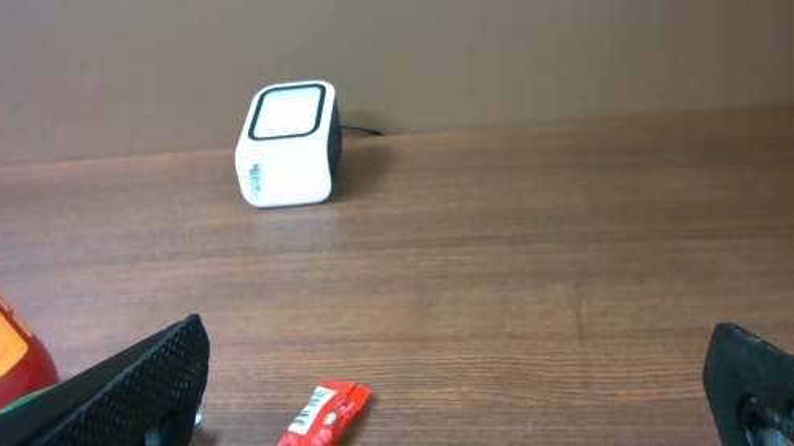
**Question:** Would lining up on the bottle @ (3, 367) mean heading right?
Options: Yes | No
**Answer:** No

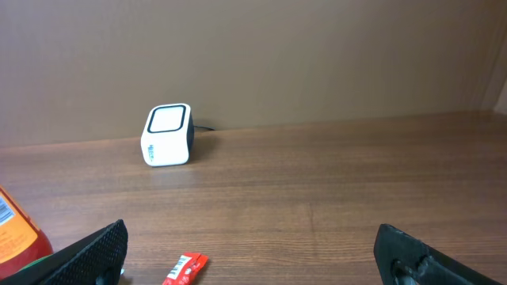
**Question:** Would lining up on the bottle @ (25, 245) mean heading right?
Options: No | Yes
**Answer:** No

